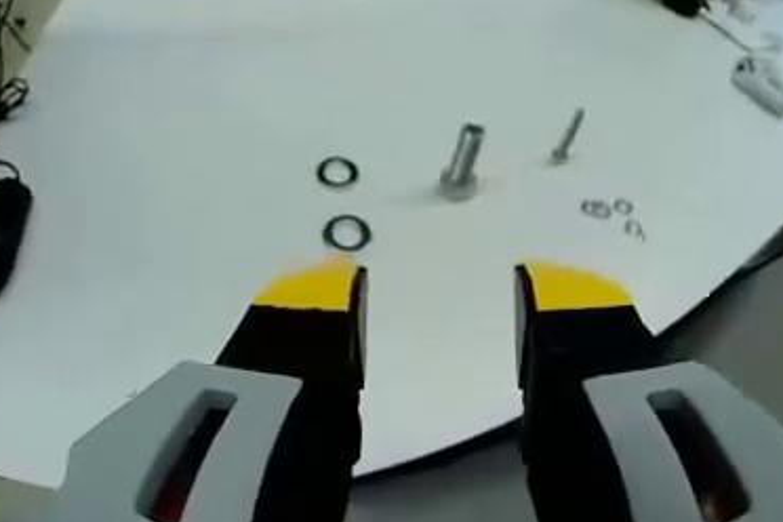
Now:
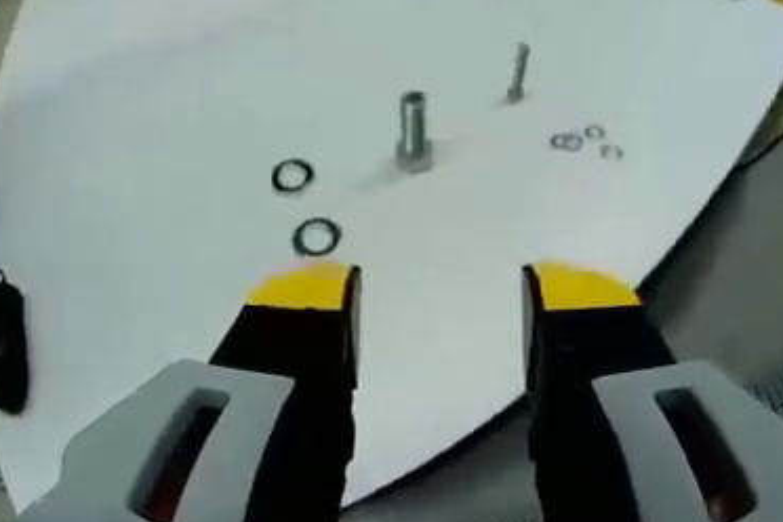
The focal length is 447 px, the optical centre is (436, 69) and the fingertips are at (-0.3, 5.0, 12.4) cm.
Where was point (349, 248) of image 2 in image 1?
[376, 252]
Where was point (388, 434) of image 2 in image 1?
[390, 429]
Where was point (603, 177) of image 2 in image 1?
[622, 250]
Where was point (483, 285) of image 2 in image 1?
[497, 314]
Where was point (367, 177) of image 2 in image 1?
[408, 193]
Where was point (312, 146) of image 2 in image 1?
[361, 150]
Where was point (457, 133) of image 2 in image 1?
[499, 176]
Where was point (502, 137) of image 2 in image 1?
[538, 191]
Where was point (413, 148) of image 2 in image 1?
[459, 177]
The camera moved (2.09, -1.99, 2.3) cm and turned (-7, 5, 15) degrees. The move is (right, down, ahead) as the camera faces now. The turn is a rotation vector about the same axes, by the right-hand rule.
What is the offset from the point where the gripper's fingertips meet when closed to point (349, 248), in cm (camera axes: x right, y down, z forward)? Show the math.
Same point in image 1: (376, 252)
Lens distortion: small
Without the rotation = (376, 252) rotated by (7, -5, -15) degrees = (381, 207)
Disparity in y = 207 − 248 = -41 px
Pixels from centre = 207 − 69 = 138 px
Depth = (focal length × move down − pixels from centre × move ahead) / disparity = (447 × (-1.99) − 138 × 2.3) / (-41) = (-889.53 − 317.4) / (-41) = -1206.93 / (-41) = 29.4 cm
Right of the camera ≈ -6.2 cm
Down from the camera ≈ 12.7 cm
Offset = (right, down, depth) − fingertips = (-6.2, 12.7, 29.4) − (-0.3, 5.0, 12.4) = (-5.9, 7.7, 17.0) cm
Between the fingers? no
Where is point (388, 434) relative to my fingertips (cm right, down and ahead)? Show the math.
Same point in image 1: (390, 429)
Lens distortion: too large to triangulate
Depth ≈ 19.0 cm
Right of the camera ≈ -2.8 cm
Down from the camera ≈ 20.8 cm
Offset = (right, down, depth) − fingertips = (-2.8, 20.8, 19.0) − (-0.3, 5.0, 12.4) = (-2.5, 15.8, 6.6) cm
Between the fingers? no
